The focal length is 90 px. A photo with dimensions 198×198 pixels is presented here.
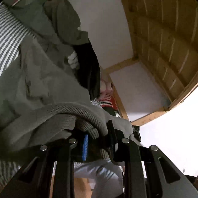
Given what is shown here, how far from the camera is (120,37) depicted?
3.832ft

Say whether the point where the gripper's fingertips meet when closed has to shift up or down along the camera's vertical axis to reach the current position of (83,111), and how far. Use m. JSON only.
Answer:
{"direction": "up", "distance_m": 0.028}

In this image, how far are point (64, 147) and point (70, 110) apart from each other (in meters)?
0.035

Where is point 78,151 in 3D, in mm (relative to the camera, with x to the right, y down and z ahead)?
(-18, 44, 70)

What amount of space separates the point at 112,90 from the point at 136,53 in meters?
1.037

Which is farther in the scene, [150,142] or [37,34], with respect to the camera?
[150,142]

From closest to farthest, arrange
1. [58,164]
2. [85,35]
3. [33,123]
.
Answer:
[58,164], [33,123], [85,35]

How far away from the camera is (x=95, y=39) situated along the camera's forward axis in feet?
3.647

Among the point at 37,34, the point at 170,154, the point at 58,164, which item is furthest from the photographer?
the point at 170,154

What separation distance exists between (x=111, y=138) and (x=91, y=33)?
1309 mm

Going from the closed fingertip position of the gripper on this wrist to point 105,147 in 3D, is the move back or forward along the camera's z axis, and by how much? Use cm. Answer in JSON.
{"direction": "back", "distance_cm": 4.1}

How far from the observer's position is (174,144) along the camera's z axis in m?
0.878

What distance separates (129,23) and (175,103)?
1.225 metres

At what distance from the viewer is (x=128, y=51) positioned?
4.867 ft

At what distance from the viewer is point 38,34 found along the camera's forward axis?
0.933 ft

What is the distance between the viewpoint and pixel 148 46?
1.036 m

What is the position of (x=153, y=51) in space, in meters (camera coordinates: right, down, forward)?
(0.730, -0.642, 0.995)

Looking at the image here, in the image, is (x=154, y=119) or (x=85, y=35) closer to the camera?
(x=85, y=35)

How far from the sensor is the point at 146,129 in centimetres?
112.2

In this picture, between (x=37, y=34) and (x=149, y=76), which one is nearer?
(x=37, y=34)

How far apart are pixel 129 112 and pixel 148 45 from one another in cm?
103.9

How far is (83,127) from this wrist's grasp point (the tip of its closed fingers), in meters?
0.044

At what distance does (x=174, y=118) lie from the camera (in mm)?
996

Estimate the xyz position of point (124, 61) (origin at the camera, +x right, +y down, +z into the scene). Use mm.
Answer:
(480, -729, 1670)

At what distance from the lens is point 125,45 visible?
1329 mm

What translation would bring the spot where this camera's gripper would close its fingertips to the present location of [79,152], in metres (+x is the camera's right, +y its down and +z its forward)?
(-0.017, 0.005, -0.061)

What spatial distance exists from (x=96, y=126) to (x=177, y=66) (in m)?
1.057
